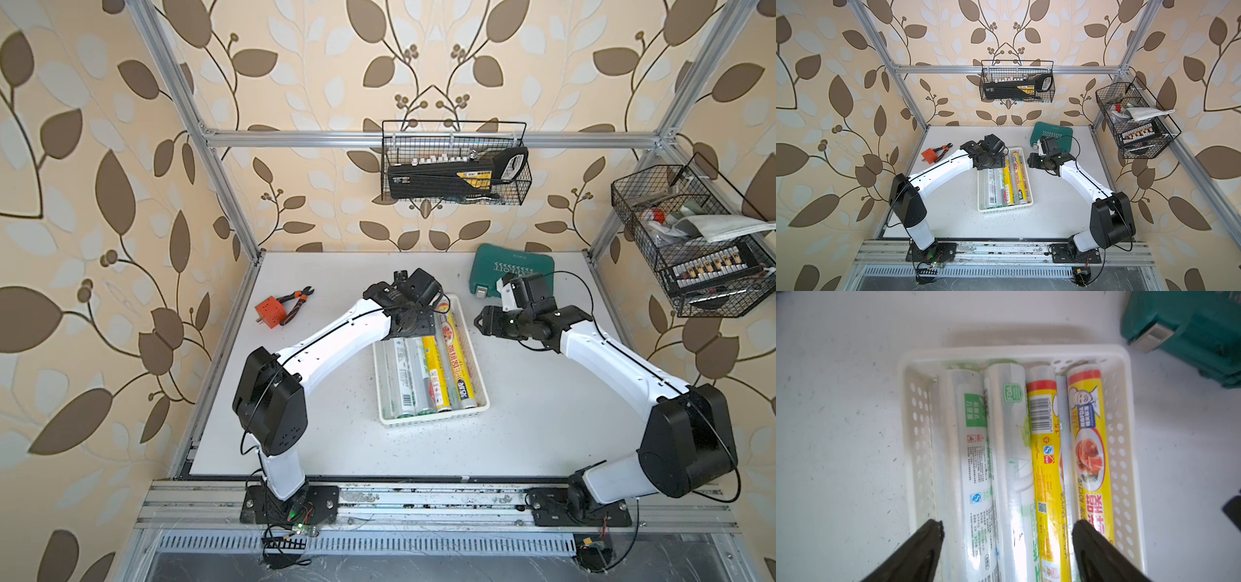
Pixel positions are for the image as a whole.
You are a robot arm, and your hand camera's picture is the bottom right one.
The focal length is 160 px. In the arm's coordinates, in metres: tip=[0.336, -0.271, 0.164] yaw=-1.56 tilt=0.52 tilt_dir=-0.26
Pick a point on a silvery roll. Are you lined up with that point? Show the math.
Silvery roll: at (974, 454)
Going straight down, the gripper lands at: (997, 490)
Gap right in the picture ≈ -0.023 m
Gap up in the picture ≈ 0.035 m
Picture right, in the arm's axes = (cos(yaw), sin(yaw)) = (cos(-1.56), sin(-1.56)) = (0.011, -1.000)
Picture up, in the arm's axes = (-sin(yaw), cos(yaw)) = (1.000, 0.011)
Move = gap right × picture right + gap up × picture up = -0.023 × (0.011, -1.000) + 0.035 × (1.000, 0.011) = (0.035, 0.023) m
Goal = tip + move = (0.336, -0.271) + (0.035, 0.023) = (0.371, -0.248) m
Length of the move = √(0.035² + 0.023²) = 0.042 m
Lined up (within 0.02 m)? 0.042 ≥ 0.02, so no
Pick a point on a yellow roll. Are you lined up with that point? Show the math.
Yellow roll: at (1047, 454)
Going straight down, the gripper lands at: (997, 490)
Gap right in the picture ≈ 0.059 m
Gap up in the picture ≈ 0.032 m
Picture right, in the arm's axes = (cos(yaw), sin(yaw)) = (cos(-1.56), sin(-1.56)) = (0.011, -1.000)
Picture up, in the arm's axes = (-sin(yaw), cos(yaw)) = (1.000, 0.011)
Move = gap right × picture right + gap up × picture up = 0.059 × (0.011, -1.000) + 0.032 × (1.000, 0.011) = (0.033, -0.059) m
Goal = tip + move = (0.336, -0.271) + (0.033, -0.059) = (0.369, -0.330) m
Length of the move = √(0.033² + (-0.059)²) = 0.068 m
Lined up (within 0.02 m)? 0.068 ≥ 0.02, so no
